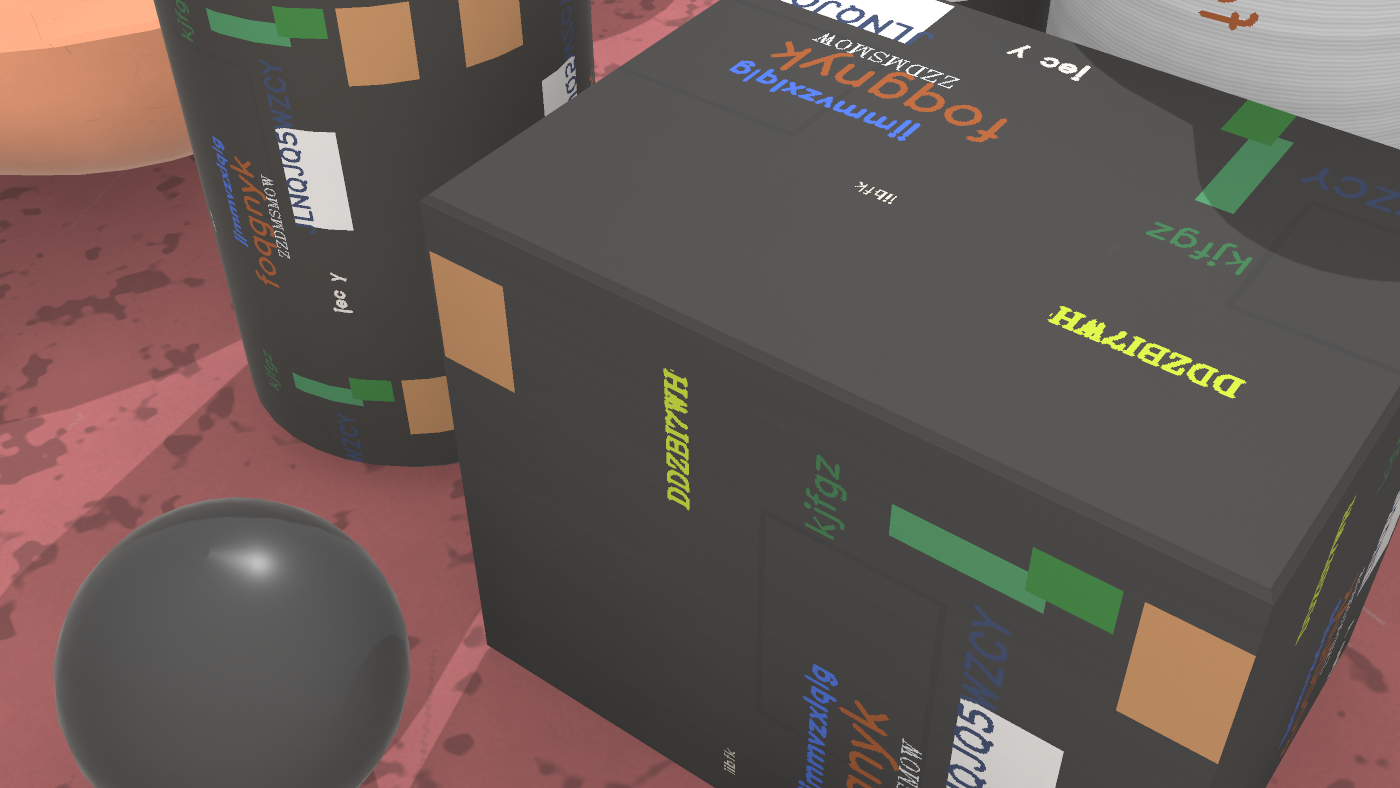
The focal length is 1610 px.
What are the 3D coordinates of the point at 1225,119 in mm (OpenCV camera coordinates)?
(62, -32, 189)

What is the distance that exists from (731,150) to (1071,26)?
64mm

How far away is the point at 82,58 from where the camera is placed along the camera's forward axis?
25.9cm

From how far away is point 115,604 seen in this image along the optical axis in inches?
7.31

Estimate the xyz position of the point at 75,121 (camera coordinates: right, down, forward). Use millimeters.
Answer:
(-106, -46, 273)

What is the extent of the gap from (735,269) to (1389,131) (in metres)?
0.10

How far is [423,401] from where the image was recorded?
24.2cm

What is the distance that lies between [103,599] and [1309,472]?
13.3 cm

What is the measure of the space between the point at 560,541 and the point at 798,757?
1.56 inches

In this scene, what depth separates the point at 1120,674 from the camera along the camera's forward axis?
0.496ft

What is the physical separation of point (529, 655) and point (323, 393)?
0.05 m

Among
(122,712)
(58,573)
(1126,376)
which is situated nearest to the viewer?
(1126,376)

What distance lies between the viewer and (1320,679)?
0.702ft

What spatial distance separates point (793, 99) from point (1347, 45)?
69 millimetres

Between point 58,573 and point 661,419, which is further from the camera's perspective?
point 58,573

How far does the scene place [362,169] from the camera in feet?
0.70

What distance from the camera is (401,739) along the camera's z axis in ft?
0.72

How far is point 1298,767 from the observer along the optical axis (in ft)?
0.71

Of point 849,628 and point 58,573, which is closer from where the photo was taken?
point 849,628

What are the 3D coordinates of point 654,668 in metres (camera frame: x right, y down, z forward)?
(-0.006, 0.035, 0.205)

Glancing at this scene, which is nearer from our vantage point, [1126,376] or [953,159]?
[1126,376]

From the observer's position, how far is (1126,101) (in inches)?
7.55

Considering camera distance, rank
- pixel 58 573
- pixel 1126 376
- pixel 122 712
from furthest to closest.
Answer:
pixel 58 573 → pixel 122 712 → pixel 1126 376
